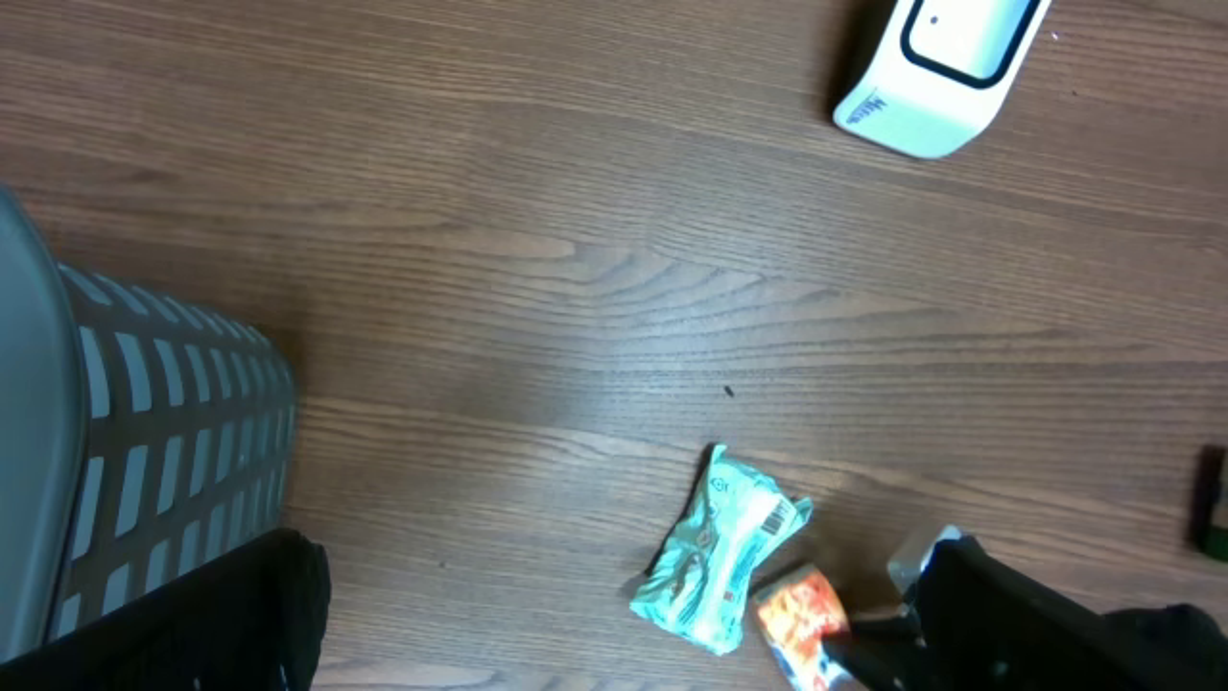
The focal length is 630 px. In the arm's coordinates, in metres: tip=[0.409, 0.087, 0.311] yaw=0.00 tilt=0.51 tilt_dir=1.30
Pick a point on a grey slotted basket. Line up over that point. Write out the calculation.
Grey slotted basket: pixel (135, 442)
Spot straight below the gripper: (543, 413)
Gap right in the image ≈ -0.129 m
Gap up in the image ≈ 0.006 m, ignoring height (the point only appears below the landing spot because of the viewpoint)
Image right, in the arm's axes = (cos(yaw), sin(yaw)) = (cos(0.00), sin(0.00)) = (1.000, 0.000)
Image up, in the arm's axes = (-sin(yaw), cos(yaw)) = (0.000, 1.000)
Move = gap right × image right + gap up × image up = -0.129 × (1.000, 0.000) + 0.006 × (0.000, 1.000) = (-0.129, 0.006) m
Goal = tip + move = (0.409, 0.087) + (-0.129, 0.006) = (0.280, 0.093) m
Length of the move = √((-0.129)² + 0.006²) = 0.129 m
Lined up to begin with (within 0.02 m)? 0.129 ≥ 0.02, so no
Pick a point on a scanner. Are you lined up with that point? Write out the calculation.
Scanner: pixel (941, 68)
Spot straight below the gripper: (543, 413)
Gap right in the image ≈ 0.233 m
Gap up in the image ≈ 0.214 m
Image right, in the arm's axes = (cos(yaw), sin(yaw)) = (cos(0.00), sin(0.00)) = (1.000, 0.000)
Image up, in the arm's axes = (-sin(yaw), cos(yaw)) = (0.000, 1.000)
Move = gap right × image right + gap up × image up = 0.233 × (1.000, 0.000) + 0.214 × (0.000, 1.000) = (0.233, 0.214) m
Goal = tip + move = (0.409, 0.087) + (0.233, 0.214) = (0.642, 0.301) m
Length of the move = √(0.233² + 0.214²) = 0.316 m
Lined up (within 0.02 m)? 0.316 ≥ 0.02, so no
